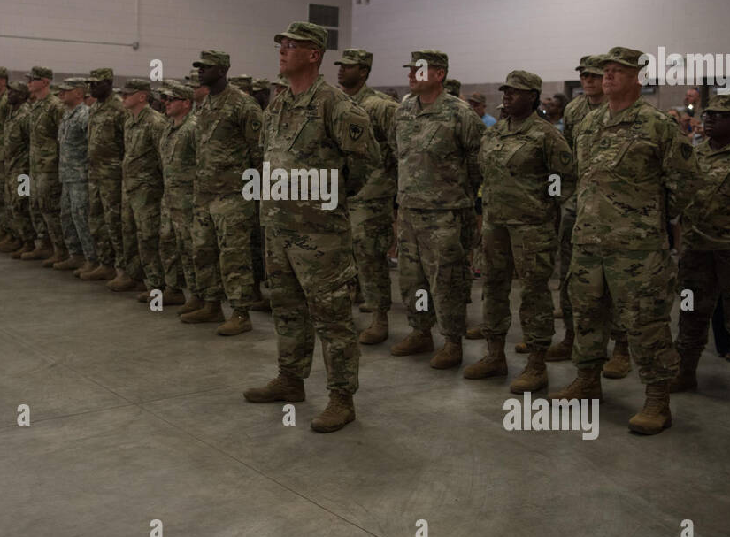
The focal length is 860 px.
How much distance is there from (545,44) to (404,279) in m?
10.2

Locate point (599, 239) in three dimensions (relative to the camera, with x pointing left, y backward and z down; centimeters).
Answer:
(-112, -428, -14)

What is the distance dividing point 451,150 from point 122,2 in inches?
470

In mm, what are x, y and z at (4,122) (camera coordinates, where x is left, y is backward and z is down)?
(3818, -8835, -1545)

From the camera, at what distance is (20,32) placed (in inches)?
556

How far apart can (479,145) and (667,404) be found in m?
1.75

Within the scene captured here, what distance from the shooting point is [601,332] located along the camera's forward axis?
14.8ft

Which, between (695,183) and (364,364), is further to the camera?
(364,364)

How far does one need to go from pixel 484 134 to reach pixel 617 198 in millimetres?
1094

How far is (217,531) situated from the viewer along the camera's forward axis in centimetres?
304

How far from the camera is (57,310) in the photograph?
6.48 m

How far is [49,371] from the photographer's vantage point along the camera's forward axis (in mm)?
4940

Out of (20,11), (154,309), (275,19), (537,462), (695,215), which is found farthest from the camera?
(275,19)

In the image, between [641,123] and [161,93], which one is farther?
[161,93]

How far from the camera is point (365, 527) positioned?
3.14m

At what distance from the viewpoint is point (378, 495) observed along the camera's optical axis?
3432 mm

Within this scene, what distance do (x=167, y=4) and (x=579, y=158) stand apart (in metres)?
12.7

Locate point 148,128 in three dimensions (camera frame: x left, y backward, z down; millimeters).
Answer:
(1729, -6745, -1115)

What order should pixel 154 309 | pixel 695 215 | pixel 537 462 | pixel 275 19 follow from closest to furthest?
pixel 537 462, pixel 695 215, pixel 154 309, pixel 275 19

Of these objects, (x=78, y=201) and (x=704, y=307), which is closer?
(x=704, y=307)

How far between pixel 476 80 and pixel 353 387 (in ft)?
39.6

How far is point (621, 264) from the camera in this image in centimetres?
425

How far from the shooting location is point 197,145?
5.89 meters
